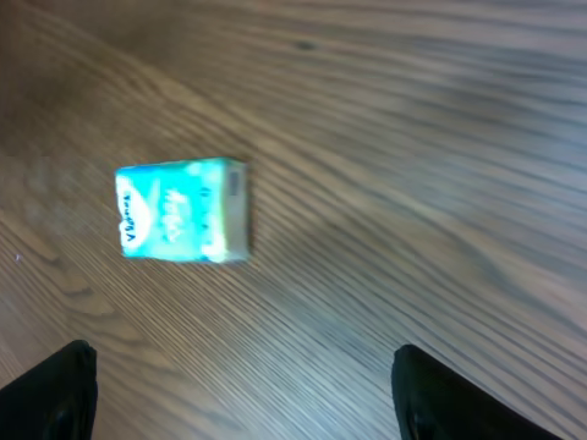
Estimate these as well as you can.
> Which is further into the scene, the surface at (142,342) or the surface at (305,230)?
Given the surface at (142,342) and the surface at (305,230), the farther one from the lens is the surface at (142,342).
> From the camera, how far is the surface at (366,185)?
The camera sees the surface at (366,185) at a depth of 7.4 in.
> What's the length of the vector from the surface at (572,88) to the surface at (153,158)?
The estimated distance from the surface at (153,158) to the surface at (572,88) is 8.1 in.
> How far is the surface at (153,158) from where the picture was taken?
From where the picture was taken, the surface at (153,158) is about 9.4 in away.
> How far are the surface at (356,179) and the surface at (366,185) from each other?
The real-world distance between the surface at (356,179) and the surface at (366,185) is approximately 0.2 in.
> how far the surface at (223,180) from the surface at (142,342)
Measured point to point, the surface at (223,180) and the surface at (142,342) are 5.6 in apart.
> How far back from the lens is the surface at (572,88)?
Looking through the camera, the surface at (572,88) is about 6.1 in away.
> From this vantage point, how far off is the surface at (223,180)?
Looking through the camera, the surface at (223,180) is about 7.4 in away.
